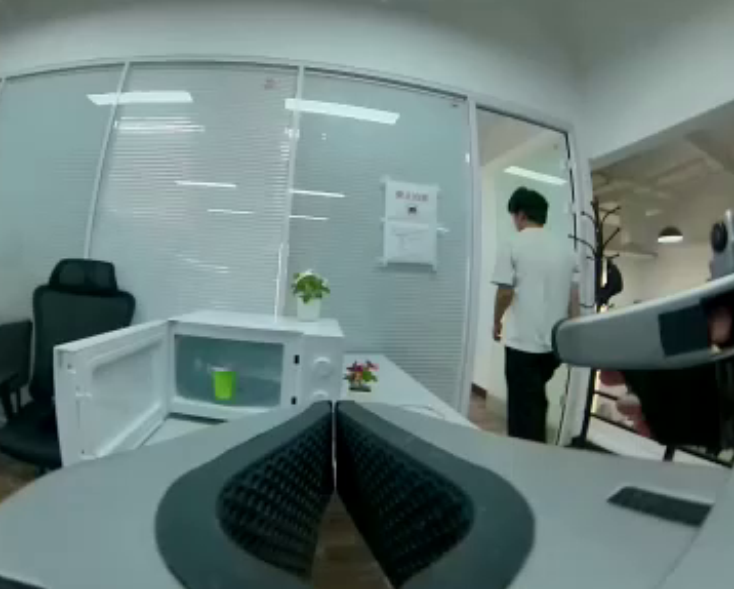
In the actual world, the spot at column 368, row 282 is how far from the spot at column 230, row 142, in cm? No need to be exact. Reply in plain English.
The spot at column 230, row 142 lies at a distance from the spot at column 368, row 282 of about 111 centimeters.
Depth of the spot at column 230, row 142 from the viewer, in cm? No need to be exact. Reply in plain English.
The photo places the spot at column 230, row 142 at a depth of 149 centimeters.
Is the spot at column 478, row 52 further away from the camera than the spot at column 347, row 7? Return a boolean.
True
